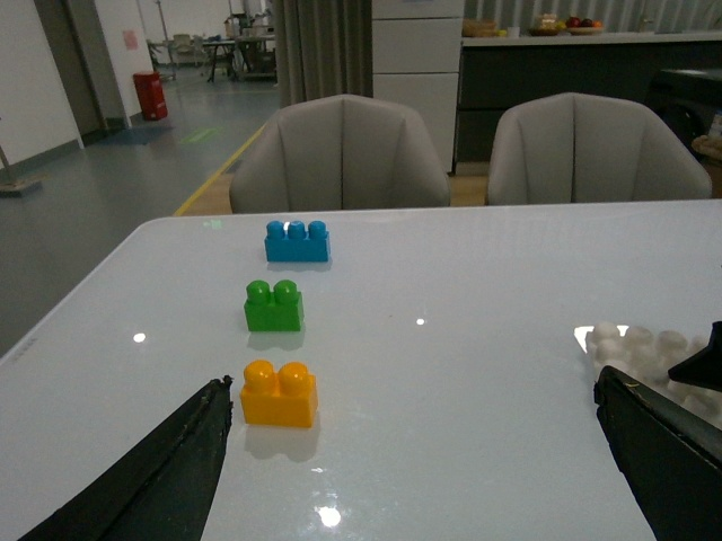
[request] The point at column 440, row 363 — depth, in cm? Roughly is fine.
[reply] Close to 50 cm.
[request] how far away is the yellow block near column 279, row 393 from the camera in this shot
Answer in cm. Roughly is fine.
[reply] Maybe 41 cm.
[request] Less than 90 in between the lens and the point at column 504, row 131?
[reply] yes
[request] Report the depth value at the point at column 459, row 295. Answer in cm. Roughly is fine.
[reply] Maybe 62 cm.
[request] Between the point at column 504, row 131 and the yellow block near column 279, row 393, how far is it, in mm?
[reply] They're about 868 mm apart.
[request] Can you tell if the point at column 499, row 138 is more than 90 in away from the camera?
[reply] no
